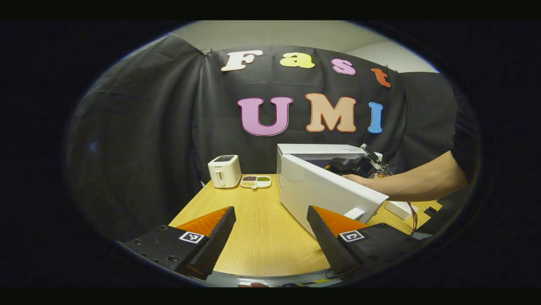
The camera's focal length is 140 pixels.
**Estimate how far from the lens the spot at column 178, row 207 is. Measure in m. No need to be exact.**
~0.68 m

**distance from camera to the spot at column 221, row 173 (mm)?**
~585 mm

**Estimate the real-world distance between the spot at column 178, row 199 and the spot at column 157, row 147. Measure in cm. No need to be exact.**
~39 cm

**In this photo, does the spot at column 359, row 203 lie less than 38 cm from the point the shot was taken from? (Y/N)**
Y

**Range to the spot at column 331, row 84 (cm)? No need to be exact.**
~71 cm

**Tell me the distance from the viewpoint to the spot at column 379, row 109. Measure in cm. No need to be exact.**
~74 cm

